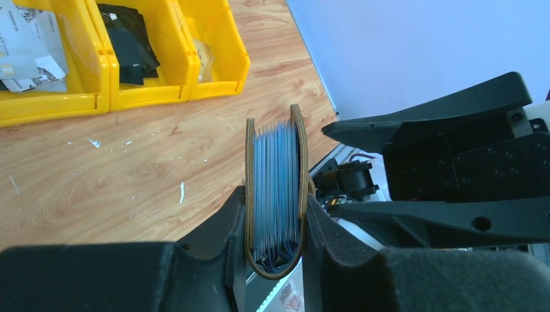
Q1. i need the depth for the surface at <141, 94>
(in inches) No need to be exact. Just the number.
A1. 15

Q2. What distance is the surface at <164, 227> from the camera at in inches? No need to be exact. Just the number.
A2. 16

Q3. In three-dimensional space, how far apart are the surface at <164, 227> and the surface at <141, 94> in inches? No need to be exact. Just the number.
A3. 8

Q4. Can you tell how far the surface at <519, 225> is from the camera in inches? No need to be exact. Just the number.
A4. 5

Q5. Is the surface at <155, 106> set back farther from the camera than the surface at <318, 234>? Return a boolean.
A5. true

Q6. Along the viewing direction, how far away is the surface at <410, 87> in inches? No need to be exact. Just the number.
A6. 31

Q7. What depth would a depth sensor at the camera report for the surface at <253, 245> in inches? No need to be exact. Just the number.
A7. 4

